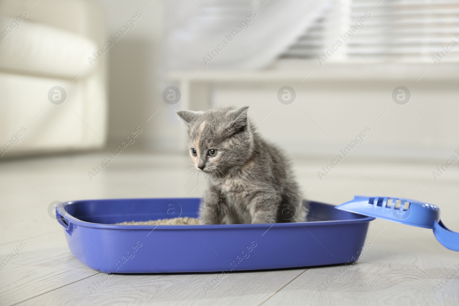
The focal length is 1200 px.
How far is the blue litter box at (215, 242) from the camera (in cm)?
132.3
